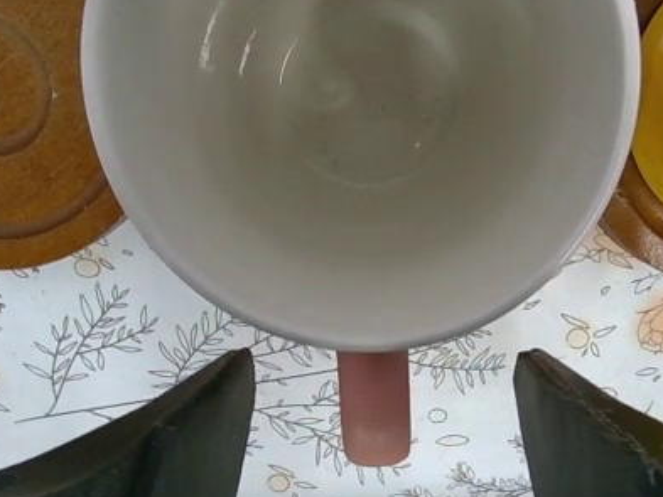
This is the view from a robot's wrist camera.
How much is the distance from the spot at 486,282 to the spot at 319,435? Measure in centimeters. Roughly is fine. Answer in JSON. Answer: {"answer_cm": 14}
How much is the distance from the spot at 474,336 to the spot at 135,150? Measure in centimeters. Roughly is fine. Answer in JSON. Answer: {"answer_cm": 15}
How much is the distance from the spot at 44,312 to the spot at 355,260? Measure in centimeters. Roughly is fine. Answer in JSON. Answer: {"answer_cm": 14}
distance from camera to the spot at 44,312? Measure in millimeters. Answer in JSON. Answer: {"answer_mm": 225}
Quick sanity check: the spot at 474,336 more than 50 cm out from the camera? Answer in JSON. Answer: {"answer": false}
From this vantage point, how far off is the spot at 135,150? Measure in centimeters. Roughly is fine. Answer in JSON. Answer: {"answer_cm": 10}
